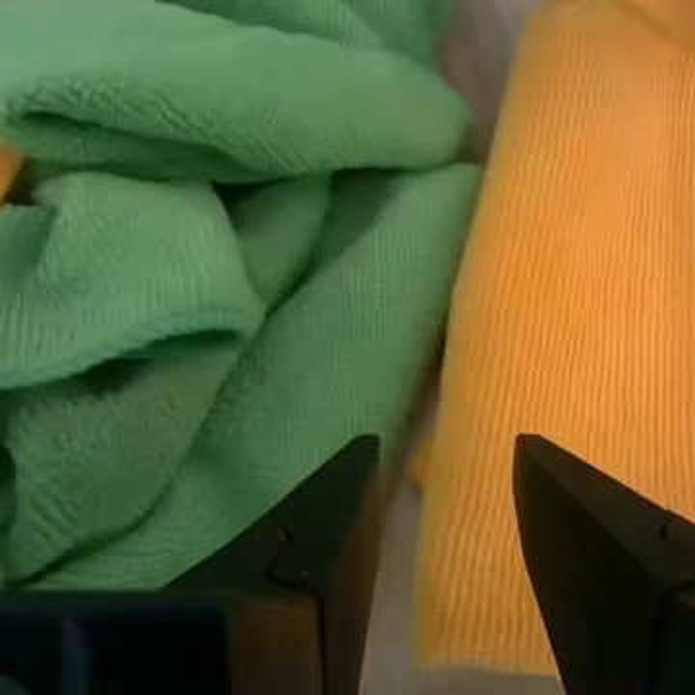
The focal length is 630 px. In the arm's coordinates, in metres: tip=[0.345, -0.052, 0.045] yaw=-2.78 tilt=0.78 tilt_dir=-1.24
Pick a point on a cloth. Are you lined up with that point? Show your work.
Cloth: pixel (661, 315)
Spot straight below the gripper: (443, 484)
Gap right in the picture ≈ 0.056 m
Gap up in the picture ≈ 0.044 m
Picture right, in the arm's axes = (cos(yaw), sin(yaw)) = (cos(-2.78), sin(-2.78)) = (-0.935, -0.354)
Picture up, in the arm's axes = (-sin(yaw), cos(yaw)) = (0.354, -0.935)
Move = gap right × picture right + gap up × picture up = 0.056 × (-0.935, -0.354) + 0.044 × (0.354, -0.935) = (-0.037, -0.061) m
Target = tip + move = (0.345, -0.052) + (-0.037, -0.061) = (0.308, -0.113) m
Length of the move = √((-0.037)² + (-0.061)²) = 0.071 m
Lined up (within 0.02 m)? 0.071 ≥ 0.02, so no
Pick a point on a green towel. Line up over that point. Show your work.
Green towel: pixel (85, 363)
Spot straight below the gripper: (443, 484)
Gap right in the picture ≈ -0.064 m
Gap up in the picture ≈ 0.014 m
Picture right, in the arm's axes = (cos(yaw), sin(yaw)) = (cos(-2.78), sin(-2.78)) = (-0.935, -0.354)
Picture up, in the arm's axes = (-sin(yaw), cos(yaw)) = (0.354, -0.935)
Move = gap right × picture right + gap up × picture up = -0.064 × (-0.935, -0.354) + 0.014 × (0.354, -0.935) = (0.065, 0.010) m
Target = tip + move = (0.345, -0.052) + (0.065, 0.010) = (0.410, -0.042) m
Length of the move = √(0.065² + 0.010²) = 0.066 m
Lined up before moving (within 0.02 m)? 0.066 ≥ 0.02, so no
